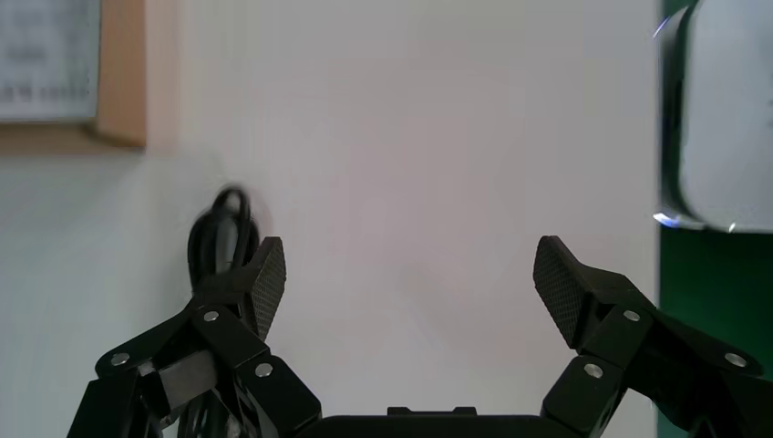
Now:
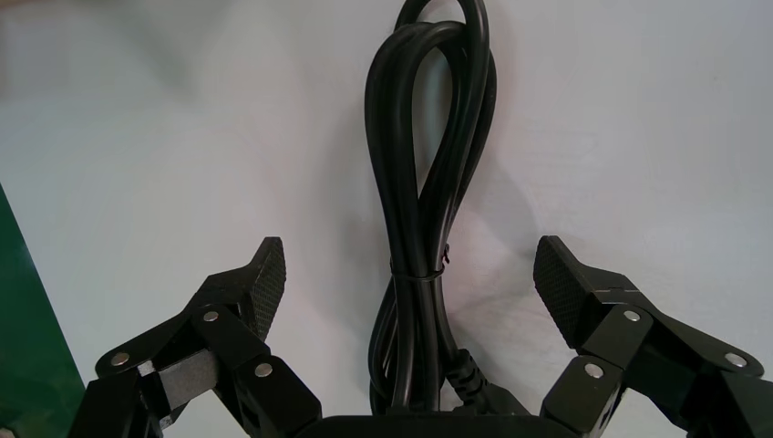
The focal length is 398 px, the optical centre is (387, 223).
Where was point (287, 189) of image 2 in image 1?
[148, 295]
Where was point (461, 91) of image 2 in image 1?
[244, 246]
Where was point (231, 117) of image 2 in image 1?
[117, 249]
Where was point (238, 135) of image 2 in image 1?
[119, 260]
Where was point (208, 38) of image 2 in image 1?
[111, 204]
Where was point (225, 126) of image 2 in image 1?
[112, 254]
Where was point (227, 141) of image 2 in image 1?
[111, 264]
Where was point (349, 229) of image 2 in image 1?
hidden
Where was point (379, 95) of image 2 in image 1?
[201, 246]
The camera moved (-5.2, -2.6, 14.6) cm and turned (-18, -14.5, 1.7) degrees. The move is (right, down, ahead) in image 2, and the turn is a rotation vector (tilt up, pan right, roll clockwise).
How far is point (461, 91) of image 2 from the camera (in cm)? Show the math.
Same point in image 1: (244, 246)
Lens distortion: small
Without the rotation = (244, 246) rotated by (18, 14.5, -1.7) degrees = (347, 123)
Parallax in x = 347 - 461 = -114 px
Pixels from centre = 347 - 387 = -40 px
Depth = (focal length × move right - pixels from centre × move ahead) / parallax = (398 × (-5.2) - (-40) × 14.6) / (-114) = (-2069.6 - (-584)) / (-114) = -1485.6 / (-114) = 13.0 cm
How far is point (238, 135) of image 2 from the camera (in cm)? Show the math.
Same point in image 1: (119, 260)
Lens distortion: small
Without the rotation = (119, 260) rotated by (18, 14.5, -1.7) degrees = (243, 142)
Parallax in y = 142 - 135 = 7 px, too small to triangulate
Depth ≈ 18.4 cm
